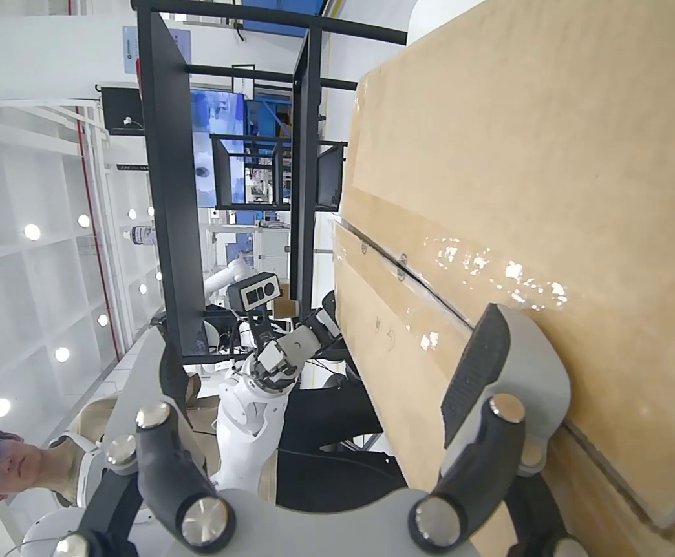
How far off is the spot at pixel 447,123 from the spot at pixel 498,403, in inches? Answer: 4.5
Tell me the distance from the camera to the spot at pixel 261,287. In inches, please. Answer: 16.5
What depth would a depth sensor at the camera report for the spot at pixel 447,123, in inches? Answer: 5.2
Of the spot at pixel 613,449 and the spot at pixel 531,61, which lies nearer to the camera? Answer: spot at pixel 613,449
Please tell me the depth of the spot at pixel 498,403 as seen from the camera. In inches, please. Answer: 2.8
Which one is closer up, the spot at pixel 28,268 or the spot at pixel 163,371? Answer: spot at pixel 163,371
Please compute the straight-line distance between the spot at pixel 163,371 and the spot at pixel 613,449. In inches, please. Answer: 4.7
